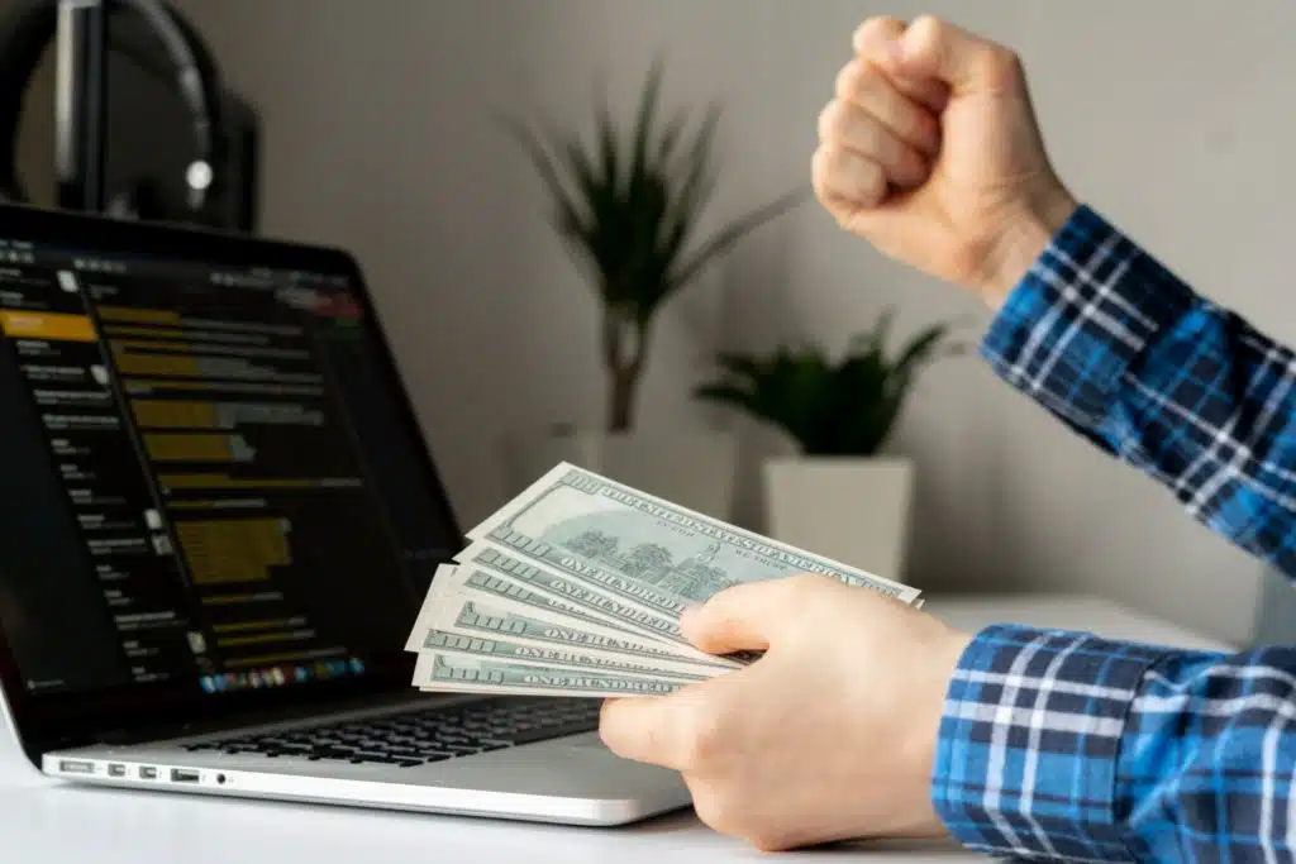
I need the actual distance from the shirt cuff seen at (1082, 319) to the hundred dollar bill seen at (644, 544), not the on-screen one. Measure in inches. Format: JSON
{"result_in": 9.1}
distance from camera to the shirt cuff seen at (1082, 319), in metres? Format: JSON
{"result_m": 0.981}
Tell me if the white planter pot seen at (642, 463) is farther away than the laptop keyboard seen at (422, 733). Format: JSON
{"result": true}
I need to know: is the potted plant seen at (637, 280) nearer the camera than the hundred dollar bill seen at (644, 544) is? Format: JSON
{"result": false}
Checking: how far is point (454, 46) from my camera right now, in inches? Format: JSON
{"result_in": 67.6}
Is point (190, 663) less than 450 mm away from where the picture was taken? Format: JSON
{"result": false}
